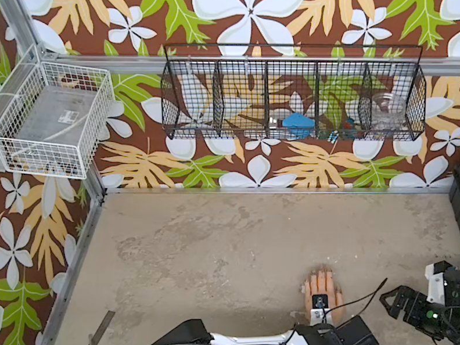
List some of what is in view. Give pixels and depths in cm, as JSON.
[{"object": "aluminium frame rail back", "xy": [134, 65], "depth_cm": 93.7}, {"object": "white wire basket", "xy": [49, 118], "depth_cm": 86.9}, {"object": "black wire basket with compartments", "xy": [251, 92], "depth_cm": 100.1}]
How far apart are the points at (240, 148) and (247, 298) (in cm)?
41.5
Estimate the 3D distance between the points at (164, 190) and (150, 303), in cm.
40.3
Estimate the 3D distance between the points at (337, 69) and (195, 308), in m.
0.63
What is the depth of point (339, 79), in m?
0.96
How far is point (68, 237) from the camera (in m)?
1.12
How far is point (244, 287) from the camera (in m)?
1.04
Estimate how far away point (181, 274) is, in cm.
105.6
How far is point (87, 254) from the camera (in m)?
1.11
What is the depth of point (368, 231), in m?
1.16
